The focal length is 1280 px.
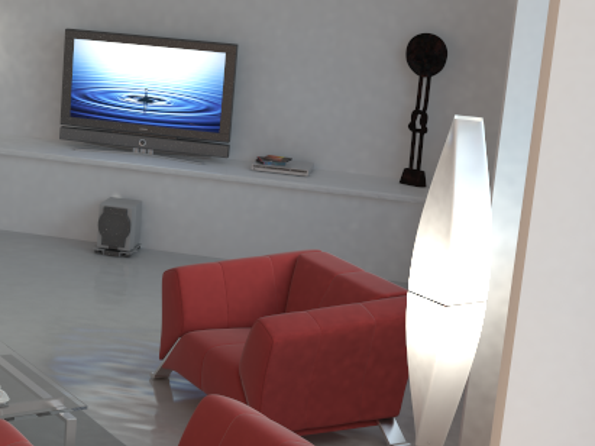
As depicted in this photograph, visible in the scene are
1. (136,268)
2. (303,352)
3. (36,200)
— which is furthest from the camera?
(36,200)

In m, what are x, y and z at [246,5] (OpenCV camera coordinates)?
(-0.39, -1.67, 9.82)

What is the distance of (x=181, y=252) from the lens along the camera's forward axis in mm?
9677

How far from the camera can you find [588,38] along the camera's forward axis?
2.63 metres

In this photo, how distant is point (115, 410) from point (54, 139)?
4211 millimetres

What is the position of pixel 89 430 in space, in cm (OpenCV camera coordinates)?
(-101, 101, 618)

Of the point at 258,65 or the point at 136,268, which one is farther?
the point at 258,65

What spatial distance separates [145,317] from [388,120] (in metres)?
2.81

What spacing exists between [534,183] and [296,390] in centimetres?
351

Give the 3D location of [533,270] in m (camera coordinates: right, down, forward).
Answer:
(0.49, 0.10, 2.74)

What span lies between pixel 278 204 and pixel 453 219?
4.47 meters

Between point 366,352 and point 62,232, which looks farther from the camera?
point 62,232

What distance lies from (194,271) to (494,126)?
12.4 ft

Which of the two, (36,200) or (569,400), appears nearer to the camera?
(569,400)

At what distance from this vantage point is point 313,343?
6020mm

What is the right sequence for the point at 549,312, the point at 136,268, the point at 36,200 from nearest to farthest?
the point at 549,312
the point at 136,268
the point at 36,200

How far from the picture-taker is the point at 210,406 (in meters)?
4.90

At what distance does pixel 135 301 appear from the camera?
8347 mm

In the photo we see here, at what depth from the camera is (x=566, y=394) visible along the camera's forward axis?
279cm

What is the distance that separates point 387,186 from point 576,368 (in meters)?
6.84

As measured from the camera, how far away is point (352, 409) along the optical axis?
20.6ft

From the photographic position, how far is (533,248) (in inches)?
108

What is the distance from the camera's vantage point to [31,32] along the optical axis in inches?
397
